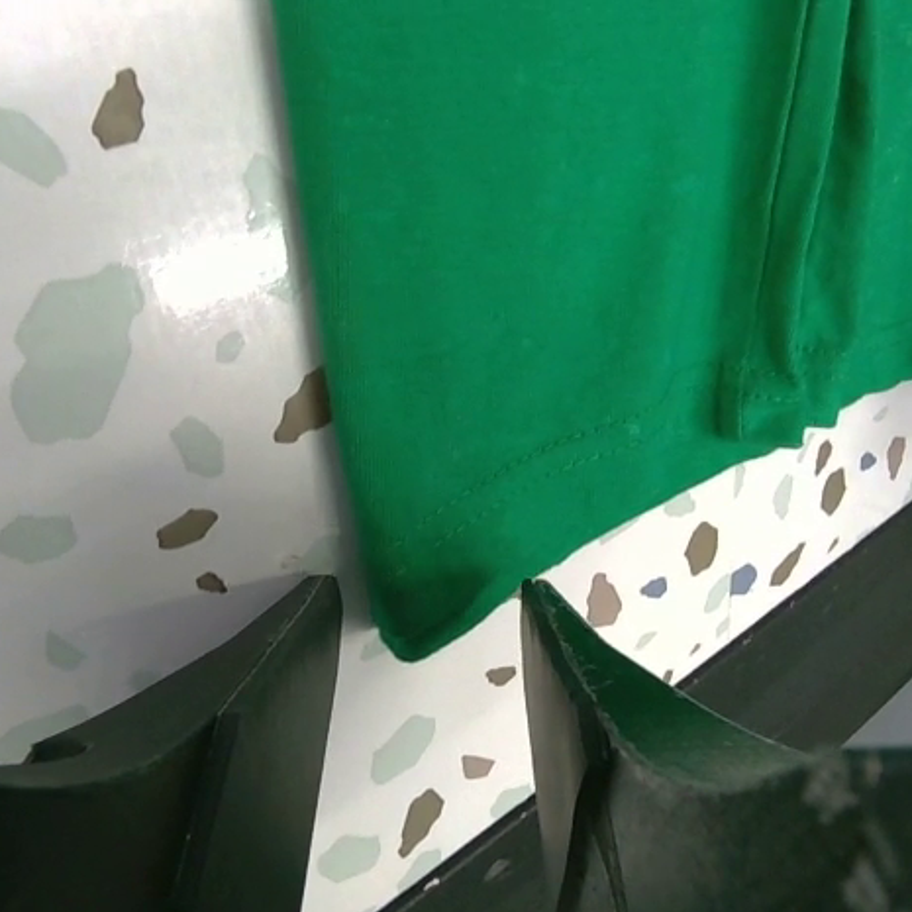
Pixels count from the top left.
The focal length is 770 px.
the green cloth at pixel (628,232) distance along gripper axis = 0.064m
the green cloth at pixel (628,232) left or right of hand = Right
